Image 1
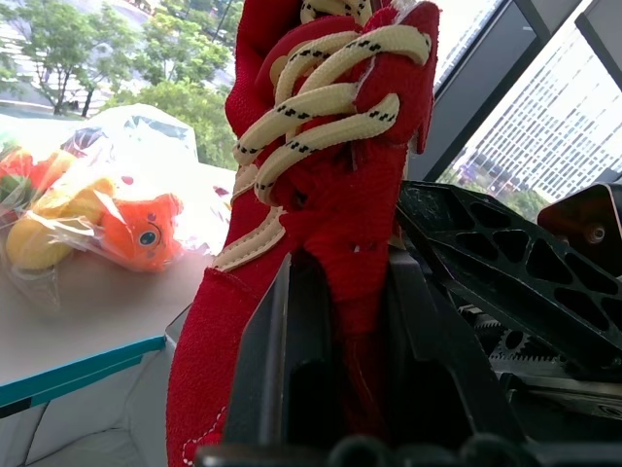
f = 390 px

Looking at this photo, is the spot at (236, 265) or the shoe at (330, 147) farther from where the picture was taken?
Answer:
the spot at (236, 265)
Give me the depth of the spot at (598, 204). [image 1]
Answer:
132 mm
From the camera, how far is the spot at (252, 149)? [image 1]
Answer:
85 mm
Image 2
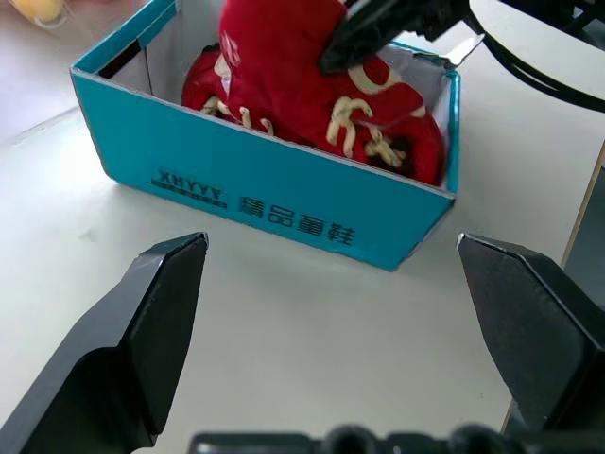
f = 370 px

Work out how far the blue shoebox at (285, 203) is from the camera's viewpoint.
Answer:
216 mm
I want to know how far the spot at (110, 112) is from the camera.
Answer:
194 mm
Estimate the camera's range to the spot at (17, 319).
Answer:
196 mm
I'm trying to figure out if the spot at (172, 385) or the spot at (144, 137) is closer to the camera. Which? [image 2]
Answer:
the spot at (172, 385)
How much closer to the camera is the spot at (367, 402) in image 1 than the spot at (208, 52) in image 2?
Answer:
201 mm
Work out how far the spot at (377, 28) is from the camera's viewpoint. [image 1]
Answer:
73 mm
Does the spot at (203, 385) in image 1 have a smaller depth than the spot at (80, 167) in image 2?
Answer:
yes
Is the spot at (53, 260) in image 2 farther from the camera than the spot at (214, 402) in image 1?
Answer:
yes
